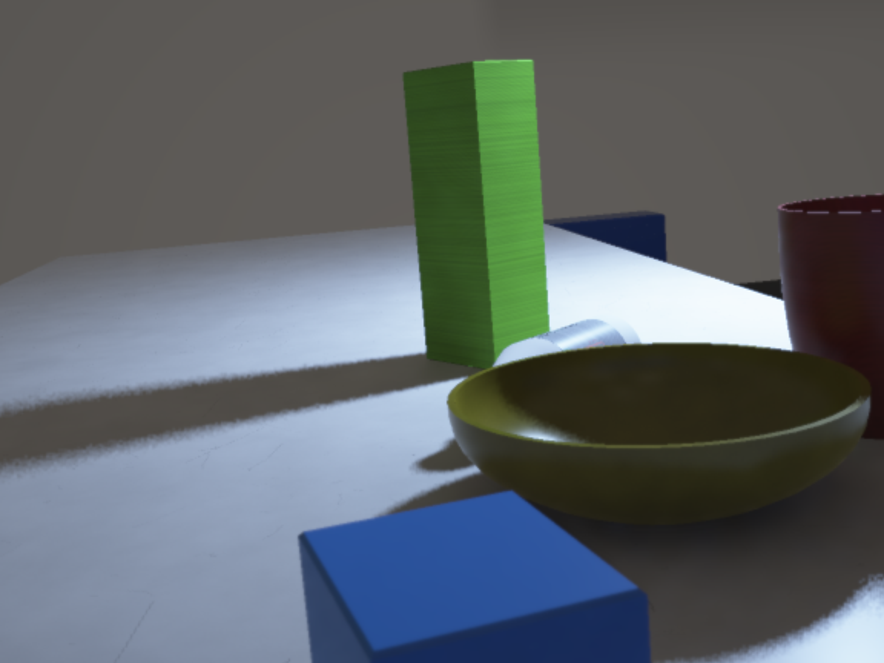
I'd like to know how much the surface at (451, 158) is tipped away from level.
Approx. 90 deg
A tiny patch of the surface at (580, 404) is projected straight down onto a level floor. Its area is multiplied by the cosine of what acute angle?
Approx. 46 deg
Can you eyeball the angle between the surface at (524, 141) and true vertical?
Approx. 0 deg
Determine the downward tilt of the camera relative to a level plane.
Approx. 11 deg
